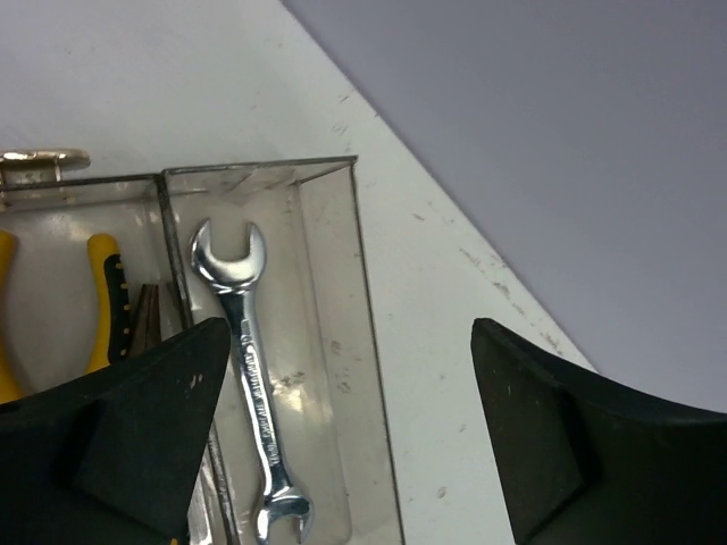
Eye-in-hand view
What's the distance to the spot at pixel (529, 320) from the camera position, in centimeters? Number only. 34.4
Please report the distance between the lens and the spot at pixel (141, 368). Report lengths in centimeters. Number only. 9.8
What margin of depth does the spot at pixel (640, 208) have over the spot at pixel (336, 239), in centimeters? Number only. 4.5
What's the front-to-back distance from the spot at pixel (517, 422) to the spot at pixel (456, 152), relative to the camera, in centimeters? Number only. 16.9
What is the distance between the camera and the spot at pixel (567, 379), in centimeters? Number only. 8.9
How far does the spot at pixel (336, 239) sit from the spot at pixel (517, 422), in centimeters? Number only. 13.2
Could you work out the distance between the spot at pixel (141, 368) and the spot at pixel (456, 152), in centimeters? Number only. 22.8
